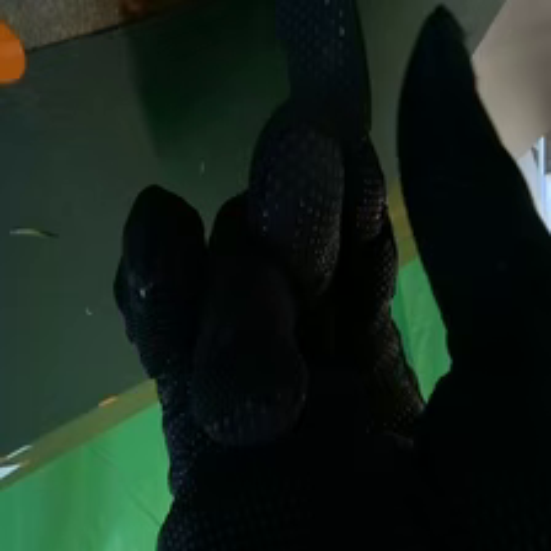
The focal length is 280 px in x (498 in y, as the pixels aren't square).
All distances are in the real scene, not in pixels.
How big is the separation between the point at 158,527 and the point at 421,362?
0.801m

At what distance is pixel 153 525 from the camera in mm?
737

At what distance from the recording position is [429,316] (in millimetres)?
887

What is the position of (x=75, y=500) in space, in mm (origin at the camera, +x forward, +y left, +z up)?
(706, 521, -328)

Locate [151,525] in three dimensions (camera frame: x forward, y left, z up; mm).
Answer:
(735, 339, -378)

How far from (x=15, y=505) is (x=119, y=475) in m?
0.228

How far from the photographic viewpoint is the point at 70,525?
69.3 centimetres

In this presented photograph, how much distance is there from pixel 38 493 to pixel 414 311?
1.079m

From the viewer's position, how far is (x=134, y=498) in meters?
0.737

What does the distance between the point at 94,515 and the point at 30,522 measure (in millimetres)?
139

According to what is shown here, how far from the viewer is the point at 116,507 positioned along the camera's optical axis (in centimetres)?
72.4

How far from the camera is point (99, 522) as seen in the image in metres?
0.707

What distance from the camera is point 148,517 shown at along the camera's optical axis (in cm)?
73.7

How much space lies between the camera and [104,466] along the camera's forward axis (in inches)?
28.99

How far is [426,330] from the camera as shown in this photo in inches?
34.37

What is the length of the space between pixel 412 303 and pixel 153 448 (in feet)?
2.664

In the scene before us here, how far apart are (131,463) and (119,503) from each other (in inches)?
2.30

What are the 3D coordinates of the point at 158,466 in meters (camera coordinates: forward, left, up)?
(0.769, 0.333, -0.302)
